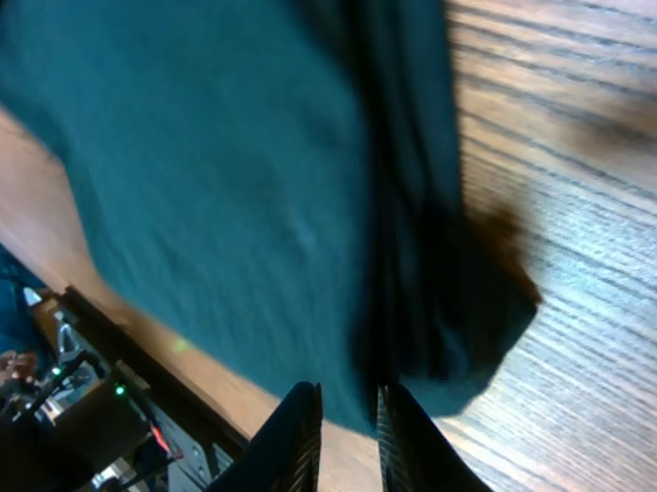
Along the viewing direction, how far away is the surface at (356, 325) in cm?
around 15.0 centimetres
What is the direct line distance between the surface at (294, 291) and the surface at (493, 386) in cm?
around 8.1 centimetres
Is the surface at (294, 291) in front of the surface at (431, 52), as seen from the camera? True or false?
false
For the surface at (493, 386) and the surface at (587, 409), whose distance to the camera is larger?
the surface at (493, 386)
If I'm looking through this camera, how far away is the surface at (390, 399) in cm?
around 8.2 centimetres
